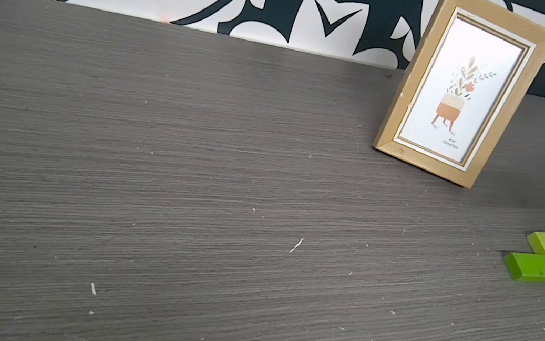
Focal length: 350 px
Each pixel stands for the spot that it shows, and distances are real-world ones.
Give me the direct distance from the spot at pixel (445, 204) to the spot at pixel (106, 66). 45.2 cm.
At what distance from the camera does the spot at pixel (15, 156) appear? 32.5 cm.
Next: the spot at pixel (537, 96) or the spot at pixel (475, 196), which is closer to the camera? The spot at pixel (475, 196).
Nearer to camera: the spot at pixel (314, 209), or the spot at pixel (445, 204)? The spot at pixel (314, 209).
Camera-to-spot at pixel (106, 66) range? 43.8 cm.
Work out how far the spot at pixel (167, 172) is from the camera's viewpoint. 36.2 cm.
